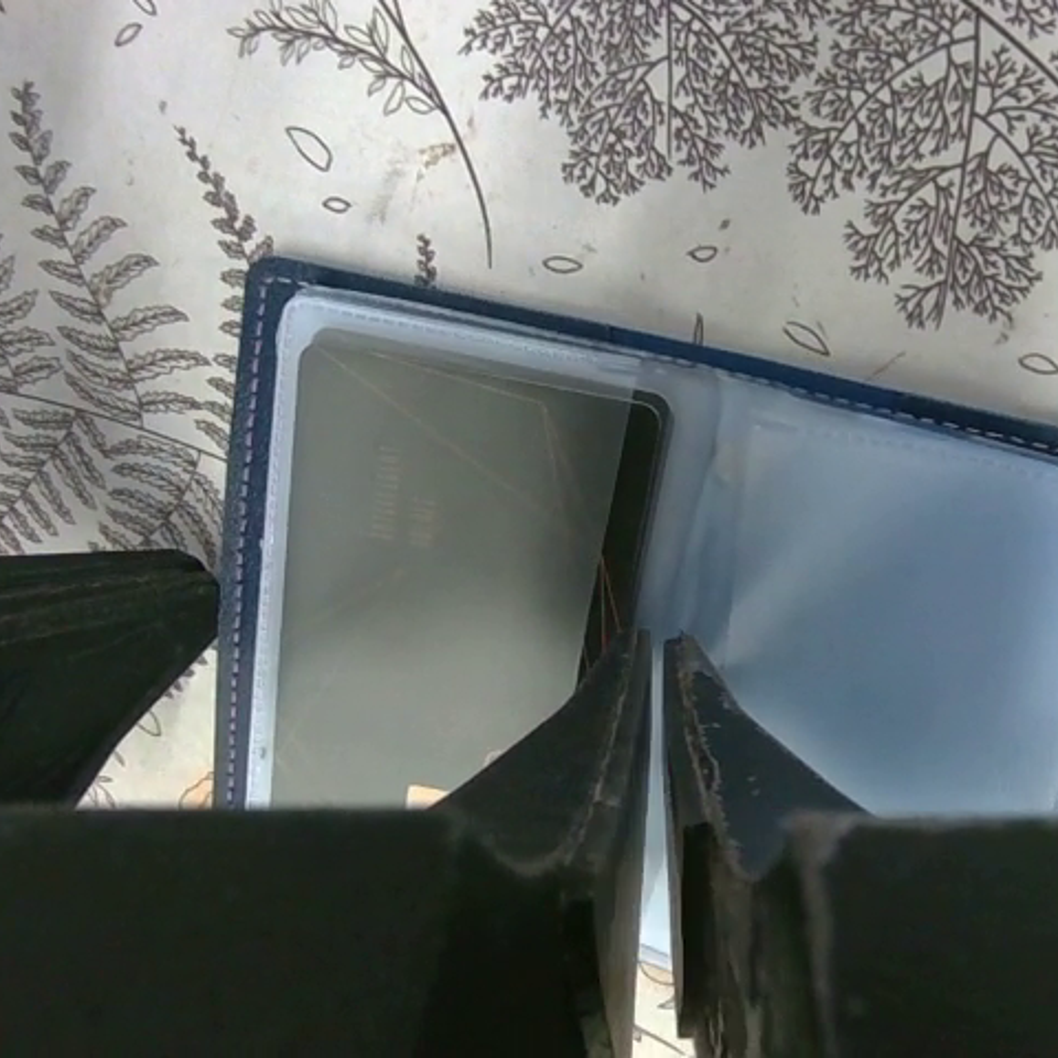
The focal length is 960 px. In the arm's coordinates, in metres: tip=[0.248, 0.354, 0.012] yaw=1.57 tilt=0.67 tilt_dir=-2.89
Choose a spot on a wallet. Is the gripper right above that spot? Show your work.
Wallet: pixel (984, 594)
Going straight down, the gripper lands at: (656, 653)
Error right in the image ≈ 0.049 m
Error up in the image ≈ 0.012 m
Image right, in the arm's axes = (cos(yaw), sin(yaw)) = (cos(1.57), sin(1.57)) = (0.001, 1.000)
Image up, in the arm's axes = (-sin(yaw), cos(yaw)) = (-1.000, 0.001)
Move = error right × image right + error up × image up = 0.049 × (0.001, 1.000) + 0.012 × (-1.000, 0.001) = (-0.012, 0.049) m
Goal = tip + move = (0.248, 0.354) + (-0.012, 0.049) = (0.236, 0.403) m
Distance to move = √((-0.012)² + 0.049²) = 0.050 m
Lined up (within 0.02 m)? 0.050 ≥ 0.02, so no
